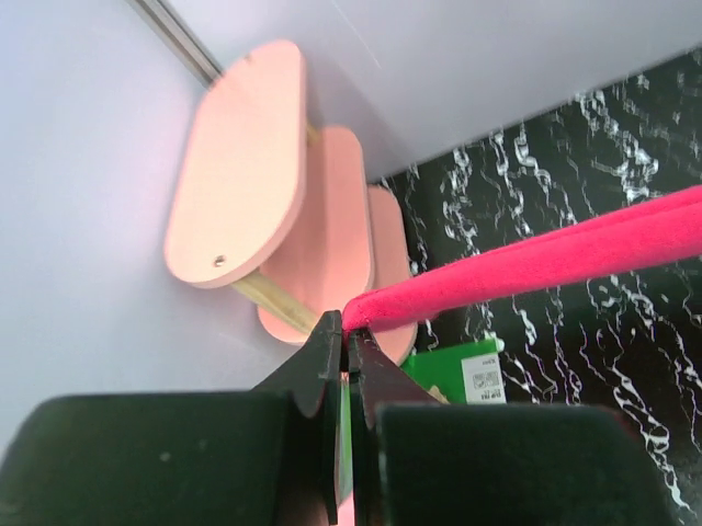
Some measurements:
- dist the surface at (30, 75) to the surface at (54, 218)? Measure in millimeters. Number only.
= 142
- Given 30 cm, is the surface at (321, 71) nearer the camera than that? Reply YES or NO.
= NO.
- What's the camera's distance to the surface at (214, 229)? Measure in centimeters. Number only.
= 43.5
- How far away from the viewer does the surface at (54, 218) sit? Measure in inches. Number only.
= 14.6
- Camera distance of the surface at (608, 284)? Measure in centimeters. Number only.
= 58.2
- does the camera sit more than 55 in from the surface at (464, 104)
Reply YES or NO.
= NO.
